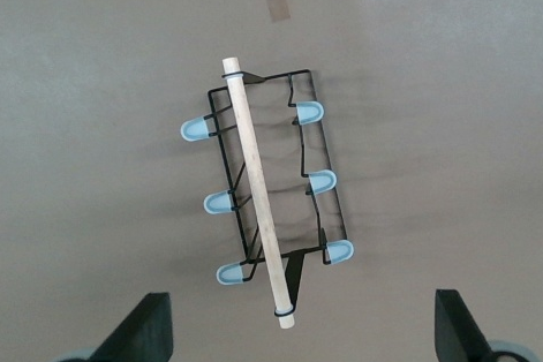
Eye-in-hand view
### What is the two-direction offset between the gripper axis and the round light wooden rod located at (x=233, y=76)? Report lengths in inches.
left: 3.0 inches; up: 3.5 inches

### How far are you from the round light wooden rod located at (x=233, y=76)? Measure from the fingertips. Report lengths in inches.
10.1 inches

